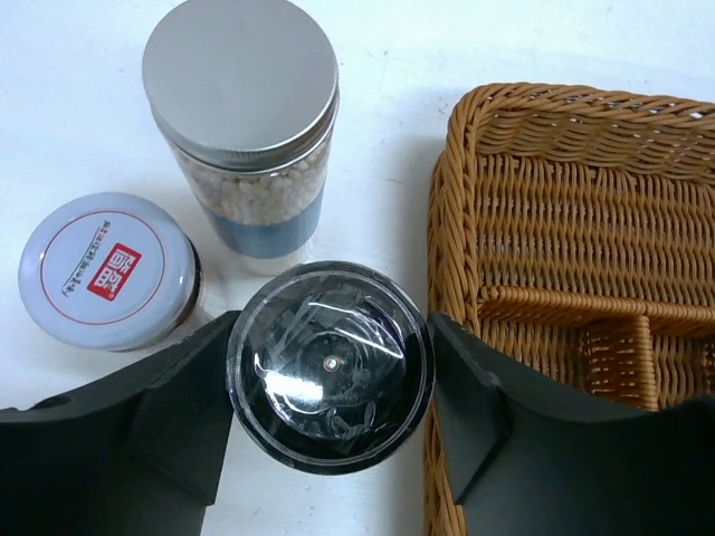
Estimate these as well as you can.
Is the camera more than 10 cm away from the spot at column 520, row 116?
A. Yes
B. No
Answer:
A. Yes
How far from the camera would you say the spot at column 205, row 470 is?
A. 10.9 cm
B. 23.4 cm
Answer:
A. 10.9 cm
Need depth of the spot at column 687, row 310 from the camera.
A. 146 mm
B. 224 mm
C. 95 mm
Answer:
B. 224 mm
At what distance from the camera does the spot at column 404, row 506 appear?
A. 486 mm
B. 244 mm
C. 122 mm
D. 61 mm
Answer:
B. 244 mm
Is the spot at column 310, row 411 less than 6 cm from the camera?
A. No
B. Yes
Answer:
A. No
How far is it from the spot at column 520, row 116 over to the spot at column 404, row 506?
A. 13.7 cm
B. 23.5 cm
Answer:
B. 23.5 cm
